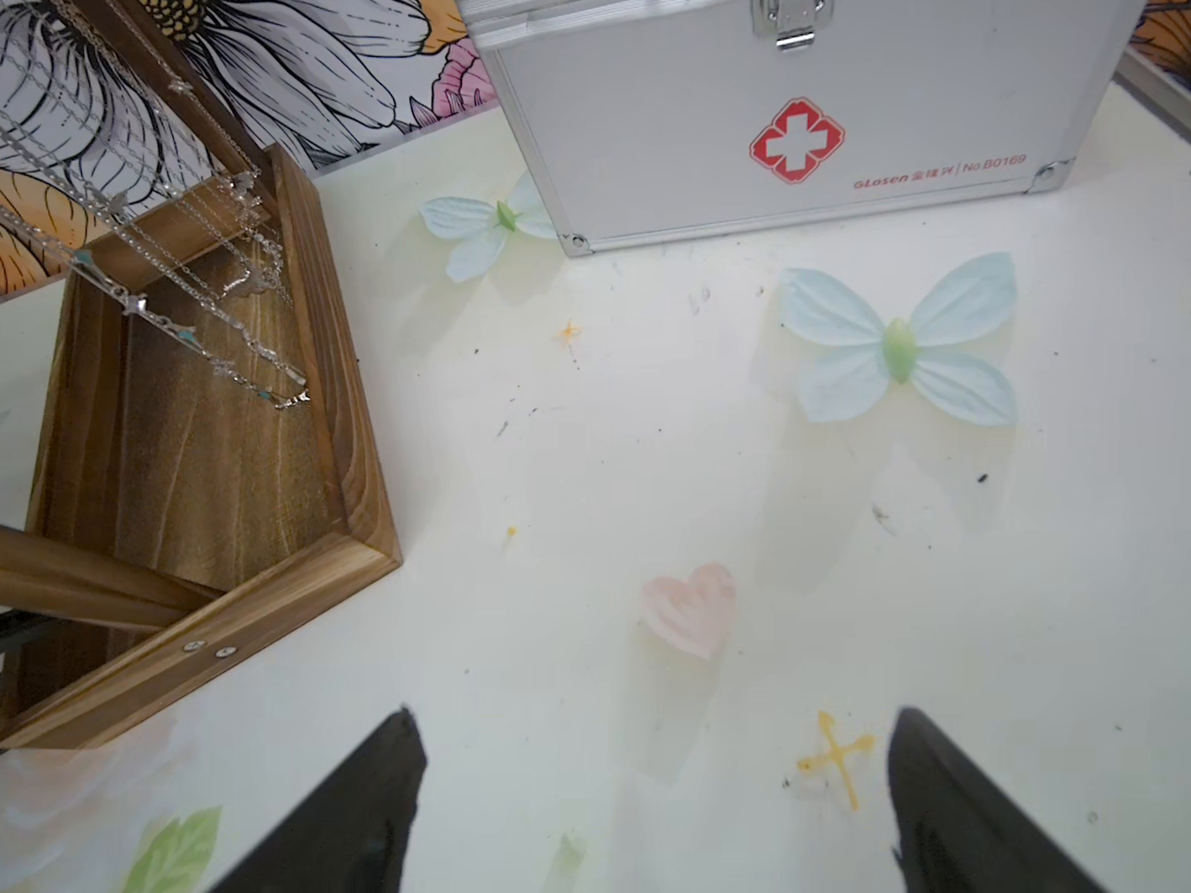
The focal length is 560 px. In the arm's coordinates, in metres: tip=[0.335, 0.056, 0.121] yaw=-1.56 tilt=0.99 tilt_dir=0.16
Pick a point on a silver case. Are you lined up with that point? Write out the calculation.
Silver case: at (690, 104)
Where the gripper would land, going straight down: (730, 745)
Gap right in the picture ≈ 0.004 m
Gap up in the picture ≈ 0.226 m
Picture right, in the arm's axes = (cos(yaw), sin(yaw)) = (cos(-1.56), sin(-1.56)) = (0.011, -1.000)
Picture up, in the arm's axes = (-sin(yaw), cos(yaw)) = (1.000, 0.011)
Move = gap right × picture right + gap up × picture up = 0.004 × (0.011, -1.000) + 0.226 × (1.000, 0.011) = (0.226, -0.002) m
Target = tip + move = (0.335, 0.056) + (0.226, -0.002) = (0.561, 0.054) m
Length of the move = √(0.226² + (-0.002)²) = 0.226 m
Lined up (within 0.02 m)? 0.226 ≥ 0.02, so no
